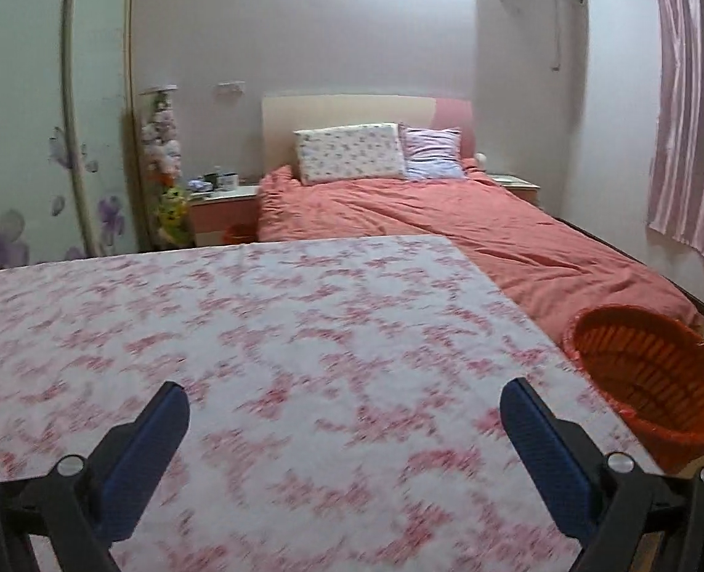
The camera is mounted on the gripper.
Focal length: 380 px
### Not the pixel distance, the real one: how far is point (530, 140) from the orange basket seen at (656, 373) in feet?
Around 9.3 feet.

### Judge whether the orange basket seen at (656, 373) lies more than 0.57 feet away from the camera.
Yes.

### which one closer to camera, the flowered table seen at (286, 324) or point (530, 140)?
The flowered table seen at (286, 324).

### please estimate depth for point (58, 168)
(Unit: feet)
Around 4.0 feet.

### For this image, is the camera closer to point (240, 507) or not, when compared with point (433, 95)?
Yes.

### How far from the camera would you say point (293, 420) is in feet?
Around 1.0 feet.

